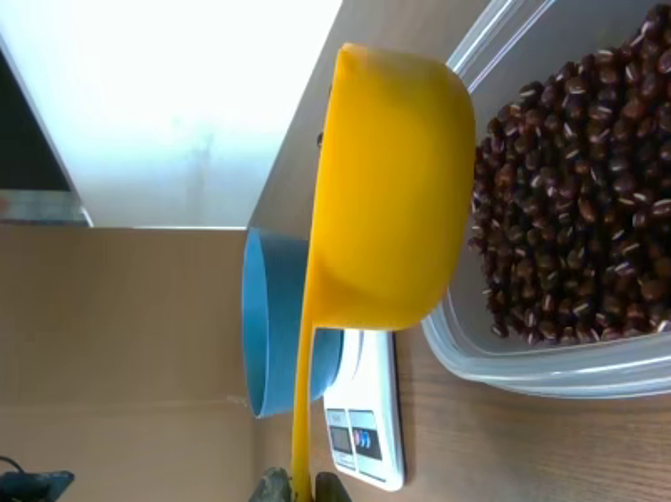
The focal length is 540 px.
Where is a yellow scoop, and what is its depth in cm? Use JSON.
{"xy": [398, 147], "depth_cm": 10.3}
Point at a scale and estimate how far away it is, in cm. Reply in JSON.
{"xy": [359, 397], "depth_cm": 44.9}
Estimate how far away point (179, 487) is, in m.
1.194
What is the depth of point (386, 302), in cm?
10.7
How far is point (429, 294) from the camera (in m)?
0.109
